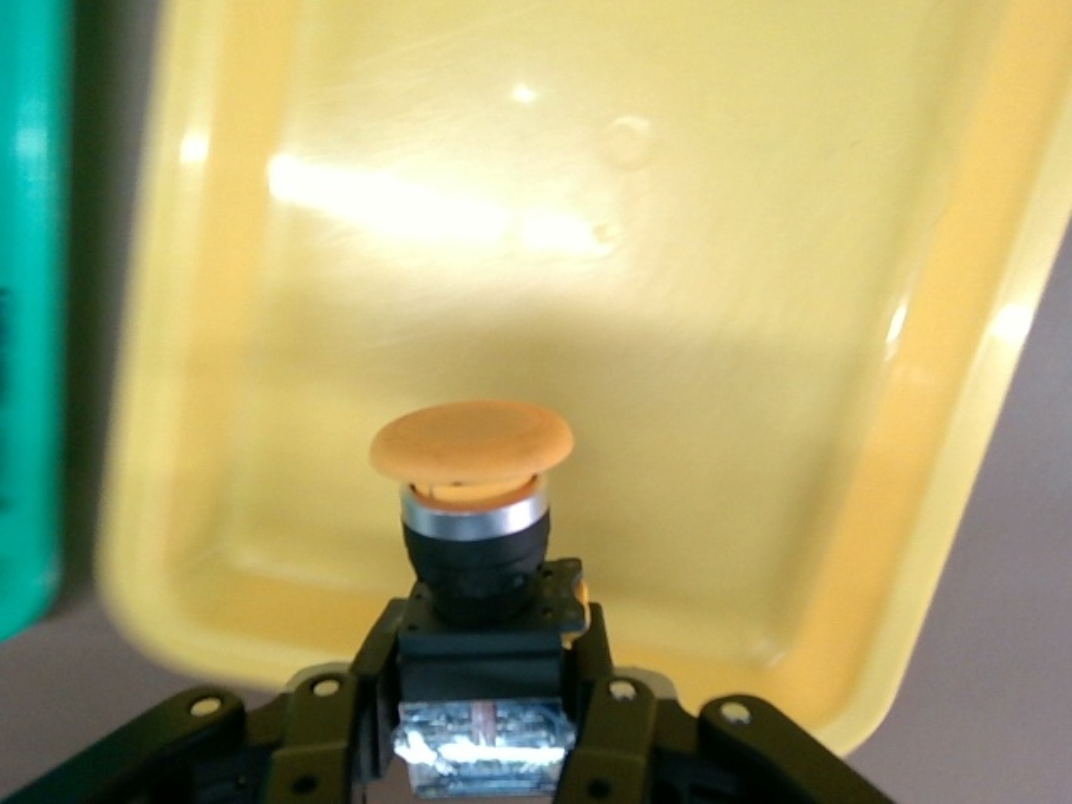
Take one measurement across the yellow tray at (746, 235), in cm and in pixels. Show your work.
Real size ~ 26.6 cm
Edges: (131, 281), (1006, 382)
Size in the image = sqrt((1006 - 131)**2 + (382 - 281)**2) = 881 px
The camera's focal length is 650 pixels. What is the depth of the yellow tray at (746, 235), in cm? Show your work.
Depth = focal length * real size / size in the image = 650 * 26.6 / 881 = 19.6 cm
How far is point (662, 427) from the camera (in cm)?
22.7
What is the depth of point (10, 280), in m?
0.190
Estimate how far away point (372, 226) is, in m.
0.210
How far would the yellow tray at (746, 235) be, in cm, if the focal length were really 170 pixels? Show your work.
Depth = focal length * real size / size in the image = 170 * 26.6 / 881 = 5.1 cm
